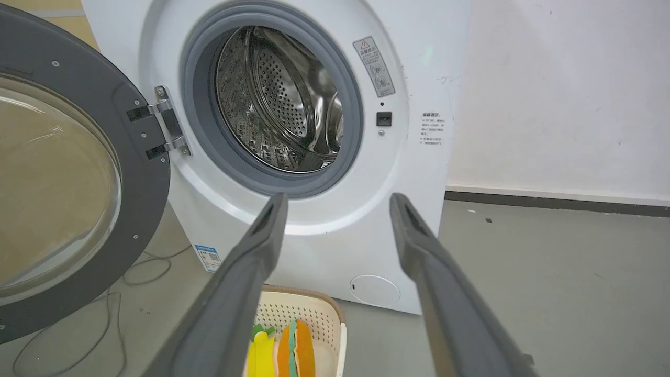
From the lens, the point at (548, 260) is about 70.9 centimetres away.
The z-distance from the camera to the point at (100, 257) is 42.9 centimetres.
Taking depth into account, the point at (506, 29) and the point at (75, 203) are 102.5 centimetres apart.
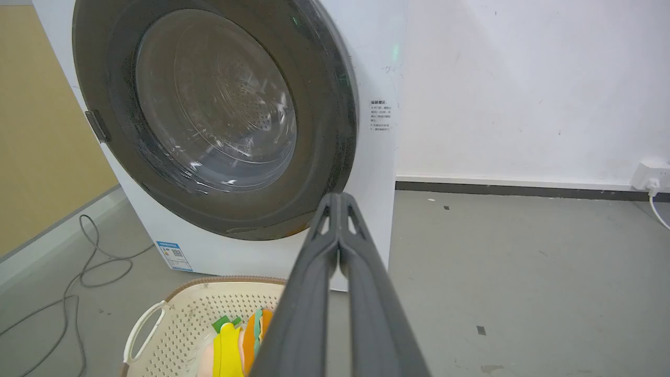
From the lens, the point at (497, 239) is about 79.1 centimetres away.
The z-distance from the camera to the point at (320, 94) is 34.7 centimetres.
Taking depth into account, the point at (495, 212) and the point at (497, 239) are 14.8 centimetres apart.
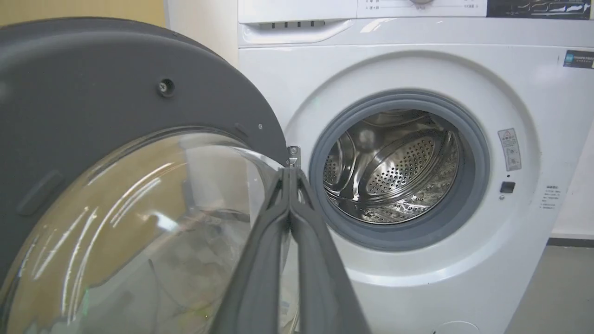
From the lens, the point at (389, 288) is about 50.8 centimetres away.
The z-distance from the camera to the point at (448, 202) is 47.0 centimetres.
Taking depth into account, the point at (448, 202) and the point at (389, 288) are 23.2 centimetres apart.
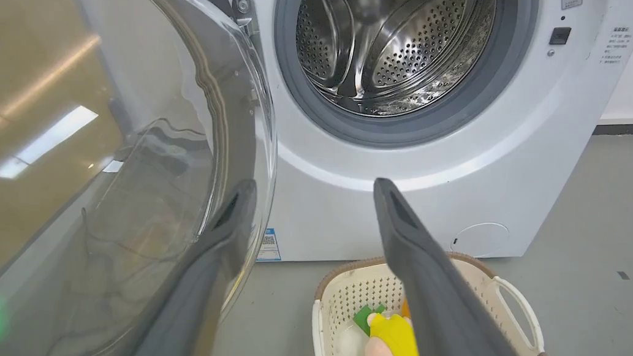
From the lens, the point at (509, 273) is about 63.8 centimetres away.
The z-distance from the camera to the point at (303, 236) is 61.8 centimetres.
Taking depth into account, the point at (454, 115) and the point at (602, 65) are 19.5 centimetres apart.
